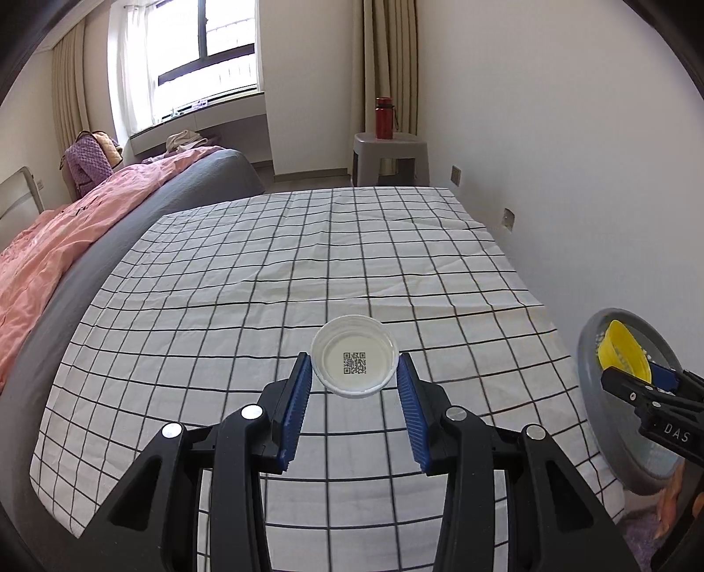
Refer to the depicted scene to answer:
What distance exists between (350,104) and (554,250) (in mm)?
1635

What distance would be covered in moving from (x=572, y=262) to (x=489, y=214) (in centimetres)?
47.3

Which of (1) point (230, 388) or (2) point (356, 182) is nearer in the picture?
(1) point (230, 388)

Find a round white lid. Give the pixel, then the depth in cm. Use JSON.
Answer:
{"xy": [355, 363], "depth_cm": 12.7}

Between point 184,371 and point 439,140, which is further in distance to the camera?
point 439,140

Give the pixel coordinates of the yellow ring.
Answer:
(623,352)

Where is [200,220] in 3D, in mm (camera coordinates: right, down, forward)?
(-329, -173, 498)

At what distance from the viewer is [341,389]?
121mm

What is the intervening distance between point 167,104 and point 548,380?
10.747 ft

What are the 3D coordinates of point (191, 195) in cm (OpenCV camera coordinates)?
(-47.6, -30.9, 64.8)

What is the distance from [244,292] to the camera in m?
0.32

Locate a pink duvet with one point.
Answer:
(66, 247)

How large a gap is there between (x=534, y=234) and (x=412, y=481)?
2.669 ft

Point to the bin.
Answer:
(588, 343)

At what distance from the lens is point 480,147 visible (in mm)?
893

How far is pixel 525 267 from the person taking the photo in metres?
0.76

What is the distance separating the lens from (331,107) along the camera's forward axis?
153.9 cm

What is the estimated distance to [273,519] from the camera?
0.14 meters

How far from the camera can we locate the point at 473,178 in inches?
39.75

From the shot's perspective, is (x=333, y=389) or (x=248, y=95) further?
(x=248, y=95)

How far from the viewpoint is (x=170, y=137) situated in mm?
1537

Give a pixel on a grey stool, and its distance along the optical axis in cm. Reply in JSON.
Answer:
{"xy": [390, 154], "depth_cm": 93.5}

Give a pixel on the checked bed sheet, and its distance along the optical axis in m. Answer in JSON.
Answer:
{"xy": [308, 264], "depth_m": 0.355}
